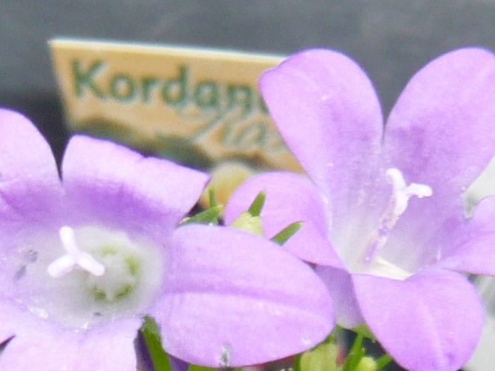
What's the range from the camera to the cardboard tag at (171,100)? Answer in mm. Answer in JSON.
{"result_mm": 237}

